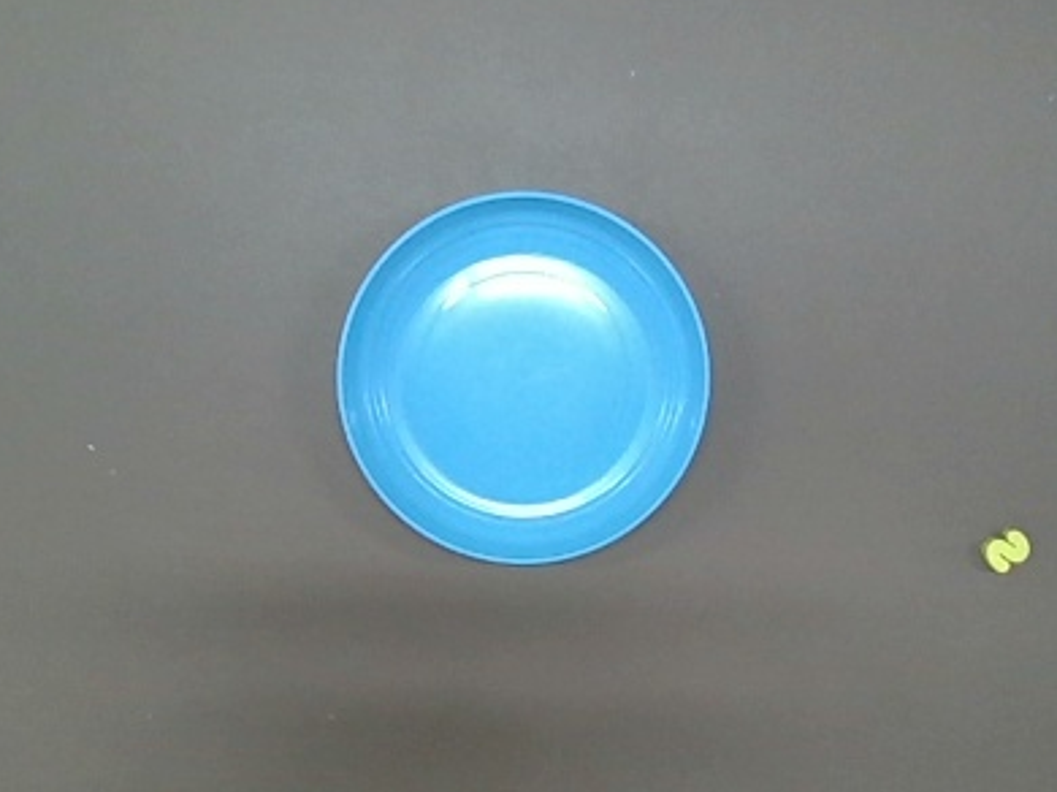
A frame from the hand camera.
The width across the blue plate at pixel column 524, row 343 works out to 0.196 meters.
